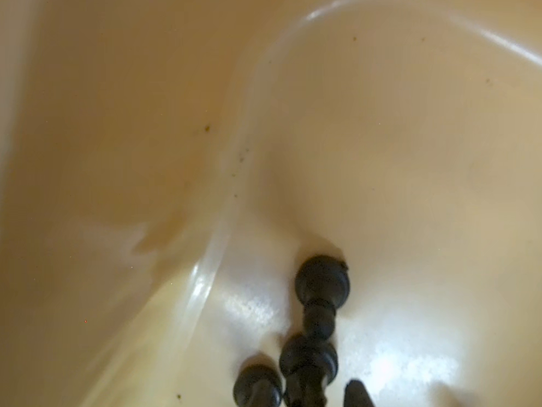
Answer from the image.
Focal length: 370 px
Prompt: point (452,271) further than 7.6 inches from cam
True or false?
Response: false

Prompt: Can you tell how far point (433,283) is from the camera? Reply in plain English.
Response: The camera sees point (433,283) at a depth of 4.2 inches.

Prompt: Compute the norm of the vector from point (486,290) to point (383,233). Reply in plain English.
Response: From point (486,290) to point (383,233) it is 1.4 inches.

